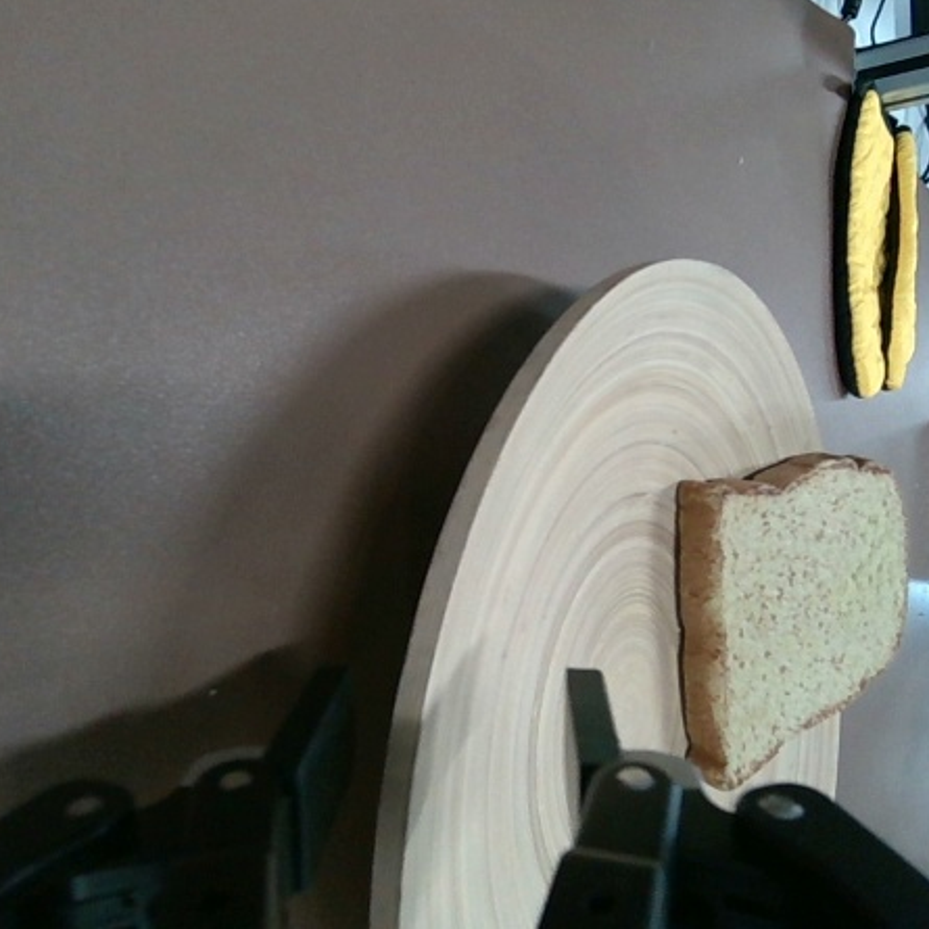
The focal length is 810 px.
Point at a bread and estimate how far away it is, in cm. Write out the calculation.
Location: (790, 552)
Opposite edges: (788, 461), (798, 732)
Span in the image = sqrt((798 - 788)^2 + (732 - 461)^2) = 271 px
Actual span: about 11.2 cm
Distance from the camera = focal length * actual span / span in the image = 810 * 11.2 / 271 = 33.5 cm
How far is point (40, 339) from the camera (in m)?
0.136
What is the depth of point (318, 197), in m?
0.187
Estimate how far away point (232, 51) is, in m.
0.168
